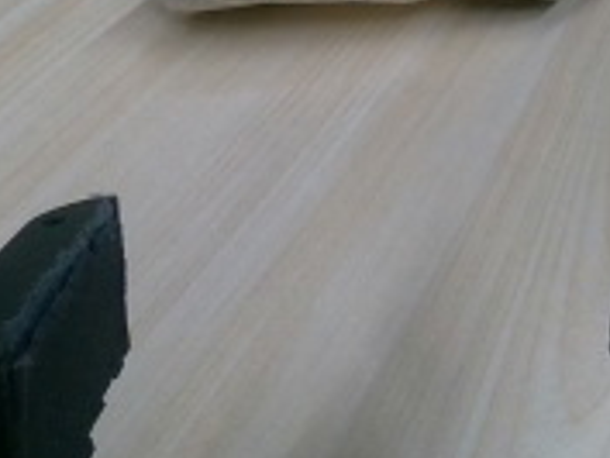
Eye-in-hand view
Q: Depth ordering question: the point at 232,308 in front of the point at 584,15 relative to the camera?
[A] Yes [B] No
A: A
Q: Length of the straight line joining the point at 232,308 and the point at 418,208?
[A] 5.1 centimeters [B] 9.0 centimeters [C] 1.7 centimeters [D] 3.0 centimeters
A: A
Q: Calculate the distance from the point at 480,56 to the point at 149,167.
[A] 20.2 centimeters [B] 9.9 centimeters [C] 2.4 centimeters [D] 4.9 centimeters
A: B
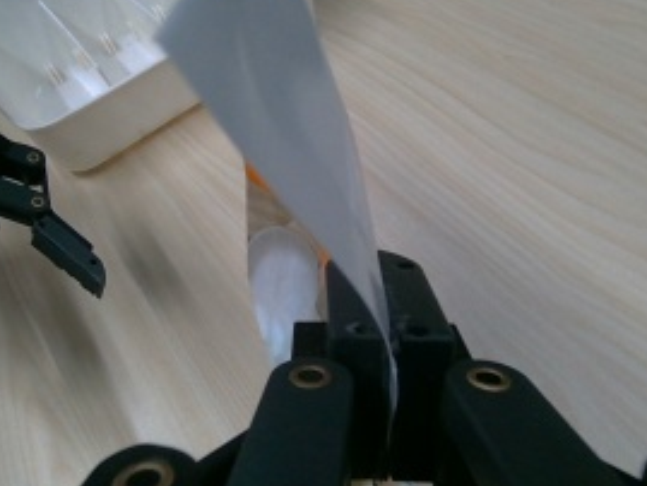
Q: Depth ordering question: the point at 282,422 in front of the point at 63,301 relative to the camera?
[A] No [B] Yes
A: B
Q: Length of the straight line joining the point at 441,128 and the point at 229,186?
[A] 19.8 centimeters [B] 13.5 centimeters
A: B
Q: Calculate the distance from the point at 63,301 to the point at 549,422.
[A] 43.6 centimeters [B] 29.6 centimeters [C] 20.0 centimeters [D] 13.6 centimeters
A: B
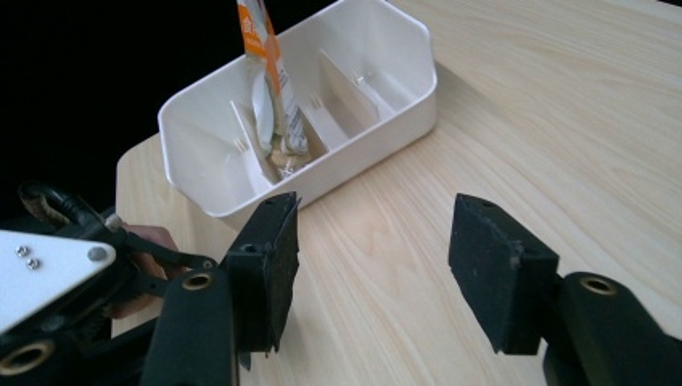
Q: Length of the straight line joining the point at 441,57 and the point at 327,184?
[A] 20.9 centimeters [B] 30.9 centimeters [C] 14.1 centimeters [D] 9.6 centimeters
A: A
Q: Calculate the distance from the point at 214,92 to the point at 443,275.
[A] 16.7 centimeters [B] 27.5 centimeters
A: B
